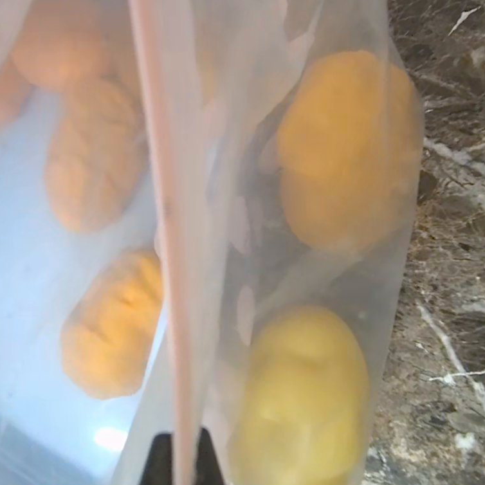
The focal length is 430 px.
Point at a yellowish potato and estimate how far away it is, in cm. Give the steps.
Position in the image: (112, 321)
Edges: (92, 396), (128, 252)
Size in pixels = sqrt((128 - 92)^2 + (396 - 252)^2) = 148 px
Actual size: about 7.9 cm
Depth = focal length * actual size / size in pixels = 430 * 7.9 / 148 = 23.0 cm
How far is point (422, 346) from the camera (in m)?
0.217
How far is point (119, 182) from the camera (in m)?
0.261
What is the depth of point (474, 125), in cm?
21.9
